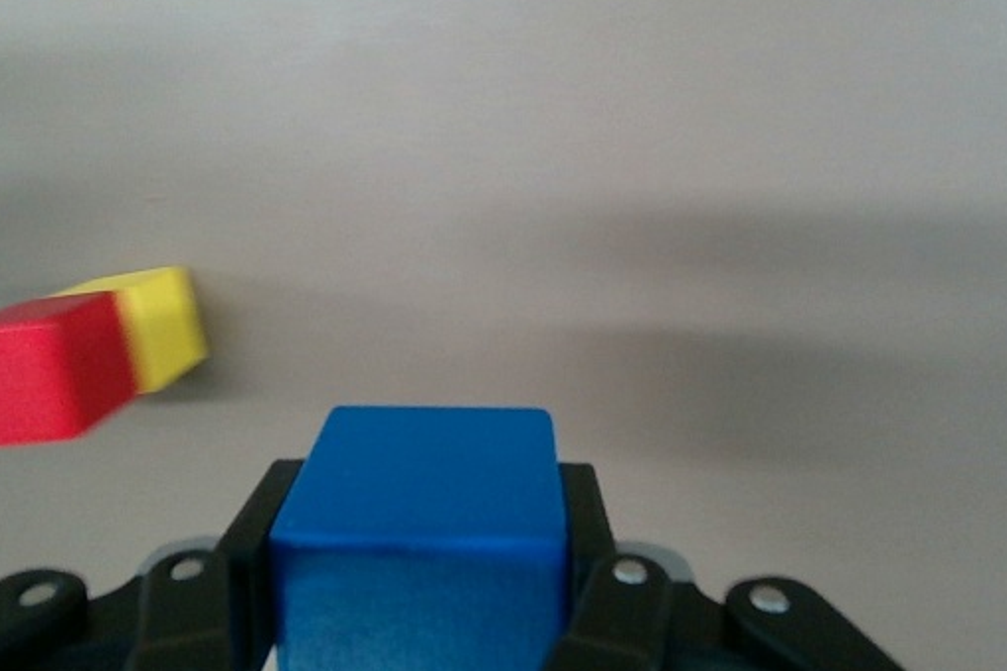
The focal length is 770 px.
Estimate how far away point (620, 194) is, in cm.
35.5
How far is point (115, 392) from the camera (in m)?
0.325
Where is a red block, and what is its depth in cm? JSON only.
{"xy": [40, 371], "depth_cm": 29.3}
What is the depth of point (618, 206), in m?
0.356
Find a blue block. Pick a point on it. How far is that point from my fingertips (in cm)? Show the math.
Where the fingertips would meet: at (437, 505), depth ~ 16.4 cm
Blue block: at (418, 531), depth ~ 12.8 cm
Ahead = object depth - fingertip depth = 12.8 - 16.4 = -3.6 cm
Right of the fingertips ~ -0.1 cm
Down from the fingertips ~ -0.9 cm
Straight-line distance = sqrt(ahead**2 + right**2 + down**2) = sqrt((-3.6)**2 + (-0.1)**2 + (-0.9)**2) = 3.7 cm
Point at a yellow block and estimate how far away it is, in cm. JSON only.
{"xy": [155, 297], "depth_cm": 36.2}
